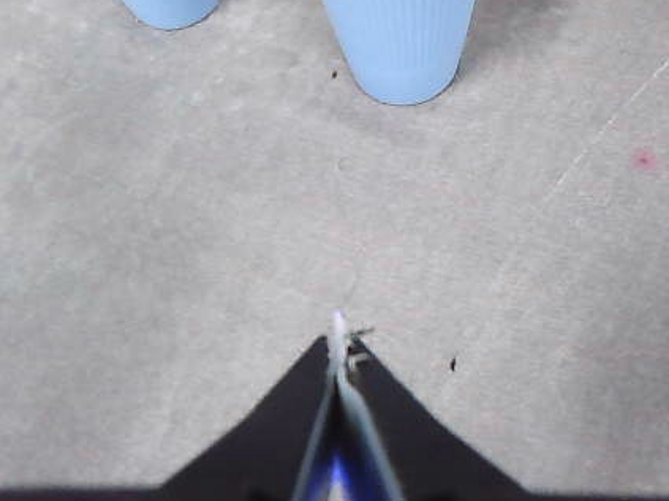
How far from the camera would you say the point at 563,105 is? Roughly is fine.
349 millimetres
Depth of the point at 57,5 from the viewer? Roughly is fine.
419 millimetres
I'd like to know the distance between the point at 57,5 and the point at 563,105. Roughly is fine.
295 millimetres
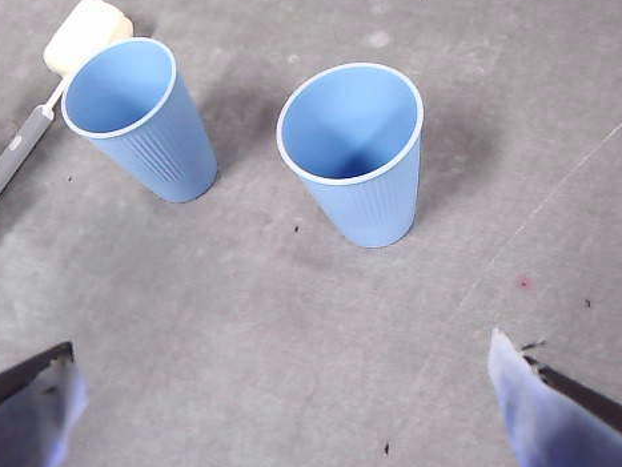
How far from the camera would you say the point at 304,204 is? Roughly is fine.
447 millimetres
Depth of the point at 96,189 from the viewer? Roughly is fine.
503 millimetres
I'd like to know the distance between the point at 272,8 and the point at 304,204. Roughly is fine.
212 millimetres
